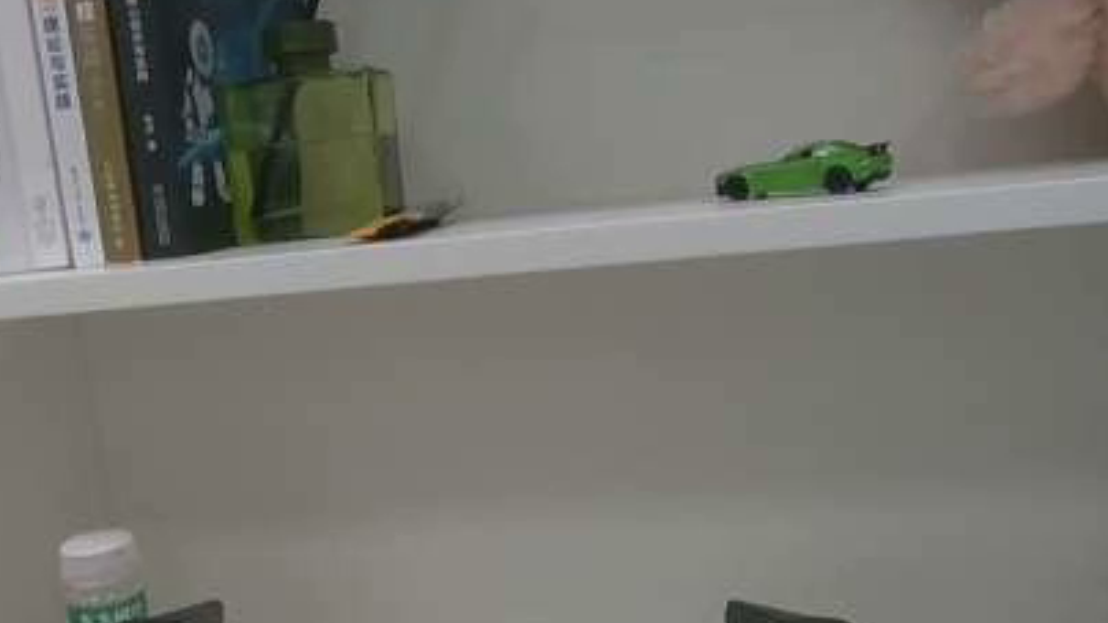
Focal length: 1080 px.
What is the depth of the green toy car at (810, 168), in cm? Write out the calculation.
Physical size: about 8.0 cm
Opposite edges: (716, 176), (891, 163)
Apparent size = sqrt((891 - 716)^2 + (176 - 163)^2) = 175 px
Distance = focal length * physical size / apparent size = 1080 * 8.0 / 175 = 49.4 cm
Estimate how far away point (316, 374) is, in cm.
74.3
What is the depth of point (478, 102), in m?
0.690
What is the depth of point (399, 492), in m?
0.750
